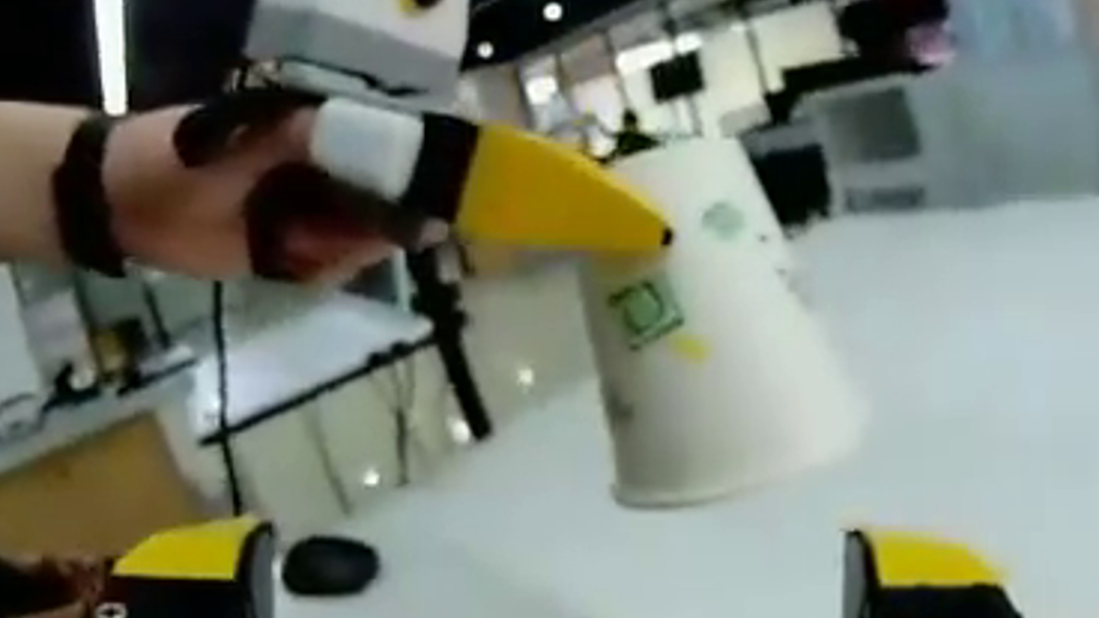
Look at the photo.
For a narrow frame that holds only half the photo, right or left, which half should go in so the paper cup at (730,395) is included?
Right

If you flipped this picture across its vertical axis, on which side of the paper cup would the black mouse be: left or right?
Right

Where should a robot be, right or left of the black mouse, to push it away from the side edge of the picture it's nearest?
Left

